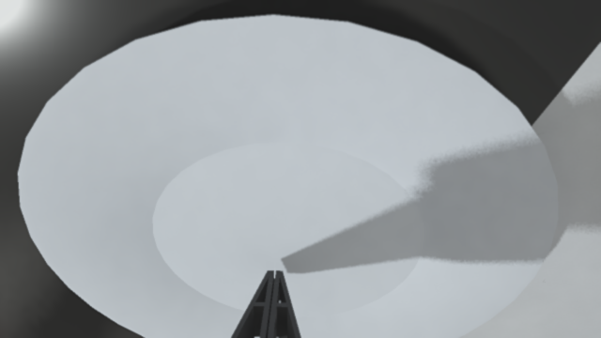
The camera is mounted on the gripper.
pixel (25, 320) target offset from the fingertips (m; use signs: + is right and up and forward) = -0.157, -0.061, +0.033
offset to pixel (102, 336), gripper frame (m; use signs: + is right and up and forward) = -0.116, -0.079, +0.037
fingertips to pixel (538, 287) along approach axis (m) = 0.014
move to the plate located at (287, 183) in tool frame (m; positive means right and up and forward) = +0.007, +0.053, -0.008
claw alignment to pixel (538, 287) (m; positive means right and up) = +0.132, -0.015
